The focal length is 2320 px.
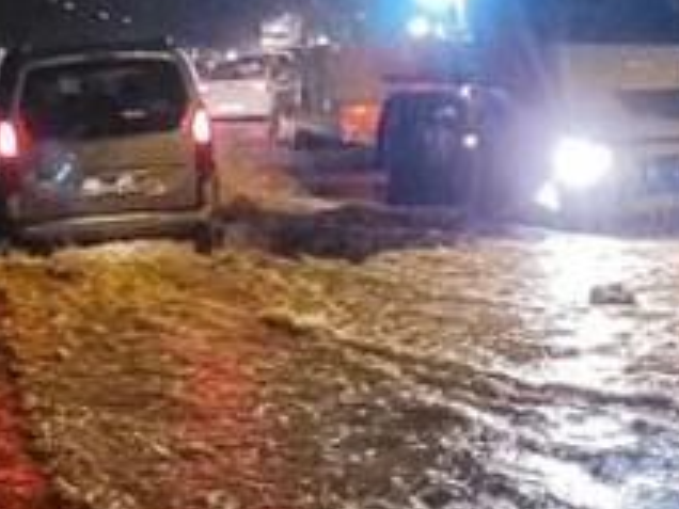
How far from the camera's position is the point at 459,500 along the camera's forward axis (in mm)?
9495

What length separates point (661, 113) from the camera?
18.4 metres

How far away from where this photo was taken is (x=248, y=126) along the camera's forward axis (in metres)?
42.2

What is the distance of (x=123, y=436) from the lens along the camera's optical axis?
11.2 meters

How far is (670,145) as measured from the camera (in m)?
18.4

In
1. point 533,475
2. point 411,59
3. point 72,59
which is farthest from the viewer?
point 411,59

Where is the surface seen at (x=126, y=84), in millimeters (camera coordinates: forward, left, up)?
(19142, 1768, 1408)

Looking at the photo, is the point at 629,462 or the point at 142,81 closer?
the point at 629,462

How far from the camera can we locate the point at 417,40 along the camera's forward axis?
21930mm

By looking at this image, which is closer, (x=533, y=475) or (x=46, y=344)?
(x=533, y=475)

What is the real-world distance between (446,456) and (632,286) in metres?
5.87

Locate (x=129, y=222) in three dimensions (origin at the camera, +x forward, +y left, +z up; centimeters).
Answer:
(1882, 171, 26)

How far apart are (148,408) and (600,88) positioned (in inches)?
285

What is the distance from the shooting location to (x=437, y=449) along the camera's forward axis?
420 inches

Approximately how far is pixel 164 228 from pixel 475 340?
5.47m

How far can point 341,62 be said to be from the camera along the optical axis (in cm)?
2553

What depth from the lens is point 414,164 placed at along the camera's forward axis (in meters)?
22.8

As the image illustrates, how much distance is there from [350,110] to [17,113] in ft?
24.2

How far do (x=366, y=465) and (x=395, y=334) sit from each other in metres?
4.09

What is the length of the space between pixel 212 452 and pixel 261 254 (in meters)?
8.35

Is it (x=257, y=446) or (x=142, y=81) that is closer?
(x=257, y=446)

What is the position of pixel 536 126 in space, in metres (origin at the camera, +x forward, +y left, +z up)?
(18.88, -1.60, 1.04)

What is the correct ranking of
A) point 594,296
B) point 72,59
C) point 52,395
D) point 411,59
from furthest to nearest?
point 411,59, point 72,59, point 594,296, point 52,395
